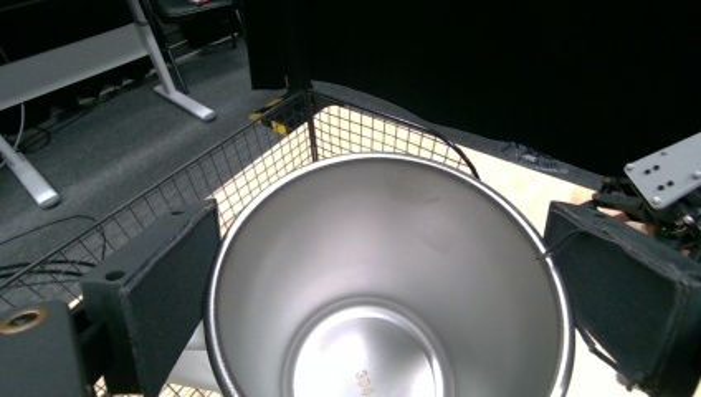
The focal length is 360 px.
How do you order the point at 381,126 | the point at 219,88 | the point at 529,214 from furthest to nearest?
the point at 219,88, the point at 381,126, the point at 529,214

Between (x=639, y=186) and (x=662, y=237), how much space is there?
2.42 inches

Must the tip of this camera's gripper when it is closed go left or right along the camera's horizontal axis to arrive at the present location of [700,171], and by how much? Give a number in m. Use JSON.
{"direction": "right", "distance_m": 0.282}

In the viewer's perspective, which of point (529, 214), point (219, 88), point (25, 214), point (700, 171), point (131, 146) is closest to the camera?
point (700, 171)

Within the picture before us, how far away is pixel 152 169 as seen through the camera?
60.59 inches

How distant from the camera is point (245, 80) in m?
2.074

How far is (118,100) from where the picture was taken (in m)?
1.964

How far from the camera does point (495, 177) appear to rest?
19.76 inches

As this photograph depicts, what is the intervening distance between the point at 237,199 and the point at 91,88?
6.411 feet

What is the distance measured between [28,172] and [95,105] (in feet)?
2.042

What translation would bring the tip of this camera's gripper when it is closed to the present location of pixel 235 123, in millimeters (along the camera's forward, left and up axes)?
(1659, 579, 382)

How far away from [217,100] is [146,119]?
0.365 metres

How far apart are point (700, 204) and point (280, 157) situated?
460 millimetres

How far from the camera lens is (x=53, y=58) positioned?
1498 millimetres

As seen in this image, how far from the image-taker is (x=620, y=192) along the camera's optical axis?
1.297 ft

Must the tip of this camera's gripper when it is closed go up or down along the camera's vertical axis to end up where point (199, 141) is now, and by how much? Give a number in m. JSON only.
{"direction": "up", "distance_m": 0.276}

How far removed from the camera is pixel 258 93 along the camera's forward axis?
1.961 metres

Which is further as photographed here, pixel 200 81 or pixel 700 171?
pixel 200 81

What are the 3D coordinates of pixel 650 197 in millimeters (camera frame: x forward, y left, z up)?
(315, -266, 1)

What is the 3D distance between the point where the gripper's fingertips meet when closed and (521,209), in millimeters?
405

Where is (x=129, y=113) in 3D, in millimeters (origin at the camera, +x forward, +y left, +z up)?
(1861, 1154, 447)

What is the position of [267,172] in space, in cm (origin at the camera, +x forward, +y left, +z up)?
(52.8, 12.3, 3.8)

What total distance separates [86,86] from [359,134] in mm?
1971

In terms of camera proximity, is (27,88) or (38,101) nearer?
(27,88)

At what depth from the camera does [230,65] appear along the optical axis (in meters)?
2.214

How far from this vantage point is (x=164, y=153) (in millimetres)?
1616

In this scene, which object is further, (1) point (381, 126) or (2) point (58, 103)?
(2) point (58, 103)
